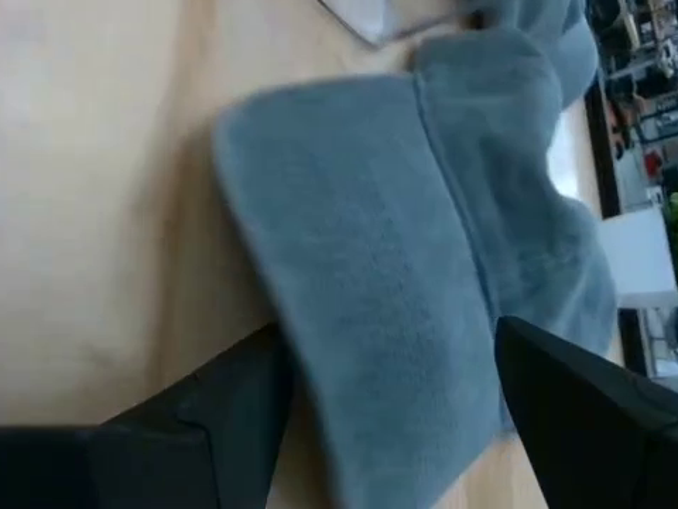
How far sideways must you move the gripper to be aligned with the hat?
right 11 mm
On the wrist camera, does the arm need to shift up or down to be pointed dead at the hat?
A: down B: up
B: up
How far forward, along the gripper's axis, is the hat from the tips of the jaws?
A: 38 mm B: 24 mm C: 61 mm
A: 38 mm
